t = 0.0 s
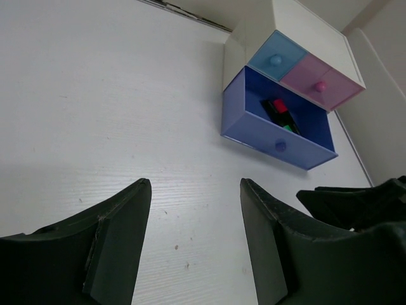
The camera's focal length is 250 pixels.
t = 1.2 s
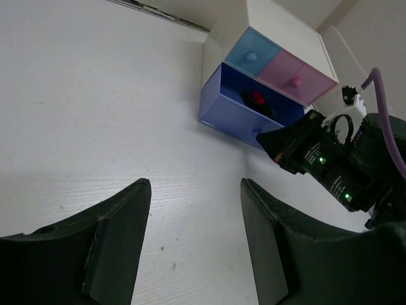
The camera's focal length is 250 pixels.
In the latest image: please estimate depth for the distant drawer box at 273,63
About 17.9 in.

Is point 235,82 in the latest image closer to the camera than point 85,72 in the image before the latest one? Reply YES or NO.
NO.

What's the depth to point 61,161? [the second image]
About 12.0 in.

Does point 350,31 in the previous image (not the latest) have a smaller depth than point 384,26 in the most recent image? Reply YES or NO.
NO.

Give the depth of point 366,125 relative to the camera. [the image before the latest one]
About 28.7 in.

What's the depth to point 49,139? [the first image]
About 11.8 in.

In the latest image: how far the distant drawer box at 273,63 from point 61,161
About 15.0 in.

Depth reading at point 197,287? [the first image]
About 12.2 in.

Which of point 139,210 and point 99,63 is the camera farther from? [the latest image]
Point 99,63.

